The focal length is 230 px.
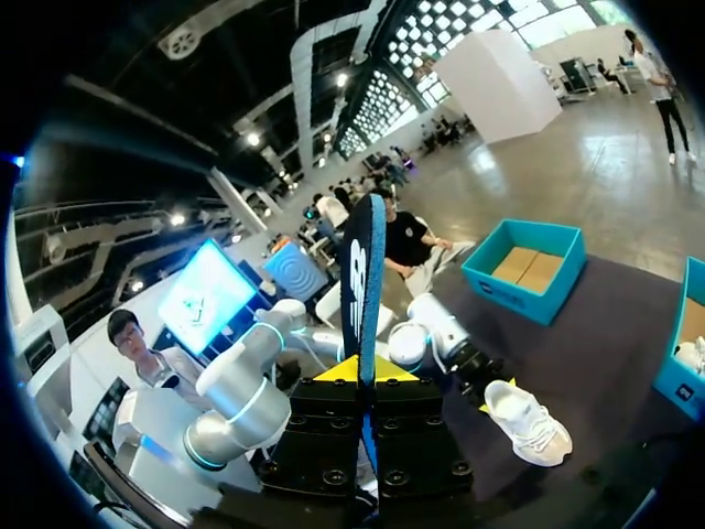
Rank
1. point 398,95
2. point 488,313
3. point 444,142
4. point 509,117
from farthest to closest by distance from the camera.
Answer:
point 444,142
point 398,95
point 509,117
point 488,313

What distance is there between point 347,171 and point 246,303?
21.246 ft

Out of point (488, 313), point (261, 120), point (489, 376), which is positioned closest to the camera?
point (489, 376)

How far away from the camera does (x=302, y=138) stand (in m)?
6.515

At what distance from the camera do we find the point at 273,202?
23.094ft

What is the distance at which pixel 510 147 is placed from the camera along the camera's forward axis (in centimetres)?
404.2

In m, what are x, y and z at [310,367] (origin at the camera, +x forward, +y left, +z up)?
(2.771, 0.753, -1.256)

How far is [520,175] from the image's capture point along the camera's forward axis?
114.81 inches

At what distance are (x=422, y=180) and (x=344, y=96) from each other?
3899 millimetres

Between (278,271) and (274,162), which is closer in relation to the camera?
(278,271)

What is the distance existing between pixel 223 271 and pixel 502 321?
1979 millimetres

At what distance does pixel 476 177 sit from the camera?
3989 mm

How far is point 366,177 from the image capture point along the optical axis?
691.3 centimetres

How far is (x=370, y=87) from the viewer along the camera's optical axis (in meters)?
5.924

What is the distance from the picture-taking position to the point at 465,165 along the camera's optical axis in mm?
4958

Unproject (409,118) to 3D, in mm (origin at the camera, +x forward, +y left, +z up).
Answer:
(6411, -1365, 5052)

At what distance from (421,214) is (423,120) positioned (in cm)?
439.5

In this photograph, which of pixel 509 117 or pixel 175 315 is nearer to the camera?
pixel 175 315

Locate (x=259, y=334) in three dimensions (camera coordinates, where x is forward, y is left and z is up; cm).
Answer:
(48.0, 25.0, -14.6)

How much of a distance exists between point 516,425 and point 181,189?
7313 mm

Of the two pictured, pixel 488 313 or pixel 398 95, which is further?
pixel 398 95

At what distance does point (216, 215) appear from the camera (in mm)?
6198

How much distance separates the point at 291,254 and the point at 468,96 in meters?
5.600
